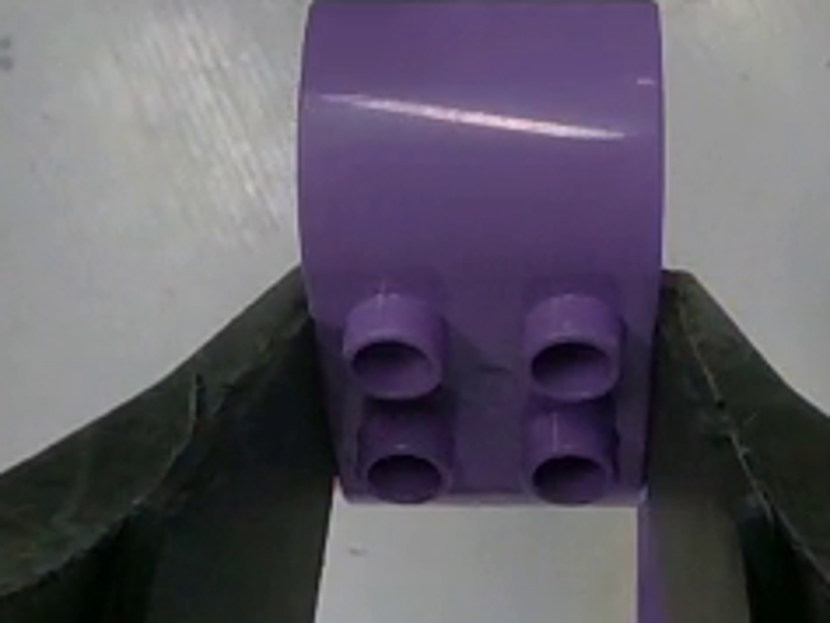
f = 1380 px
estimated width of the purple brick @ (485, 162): 1.2 inches
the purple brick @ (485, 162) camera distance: 4.6 inches
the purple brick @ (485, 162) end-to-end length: 1.9 inches
